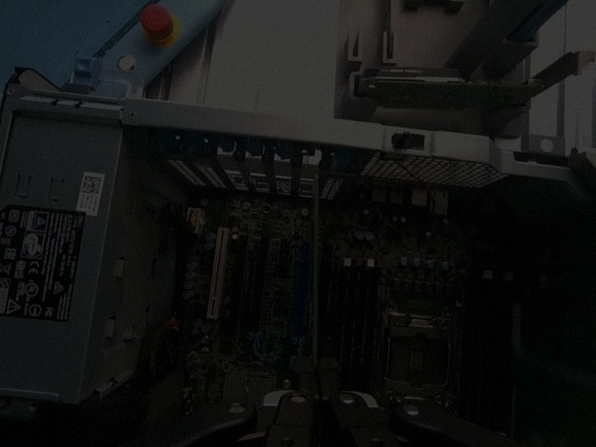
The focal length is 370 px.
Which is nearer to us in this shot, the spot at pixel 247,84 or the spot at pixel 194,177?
the spot at pixel 194,177
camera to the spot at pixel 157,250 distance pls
30.4 cm
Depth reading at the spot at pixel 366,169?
31.5 cm
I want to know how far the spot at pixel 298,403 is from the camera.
9.7 cm
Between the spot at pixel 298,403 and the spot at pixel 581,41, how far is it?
52.9 cm
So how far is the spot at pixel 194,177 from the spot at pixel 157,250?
7.1 cm
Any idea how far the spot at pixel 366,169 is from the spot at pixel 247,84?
17.7 cm
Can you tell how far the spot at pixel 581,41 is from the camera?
41.9 cm
